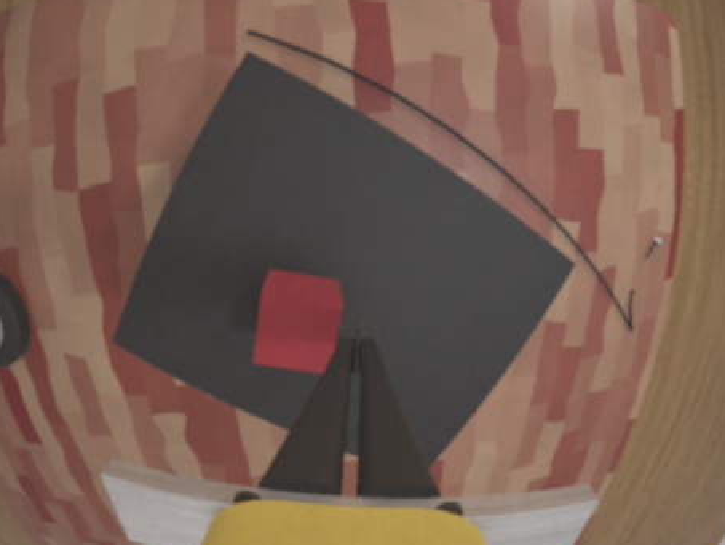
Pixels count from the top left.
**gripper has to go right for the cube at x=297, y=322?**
no

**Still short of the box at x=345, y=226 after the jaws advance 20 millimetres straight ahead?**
yes

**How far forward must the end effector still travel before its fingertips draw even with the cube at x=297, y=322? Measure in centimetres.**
0.8

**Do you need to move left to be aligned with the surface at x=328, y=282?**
yes

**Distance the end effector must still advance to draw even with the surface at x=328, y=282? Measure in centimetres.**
3.7

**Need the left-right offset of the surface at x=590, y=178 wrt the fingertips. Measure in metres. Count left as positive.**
-0.190

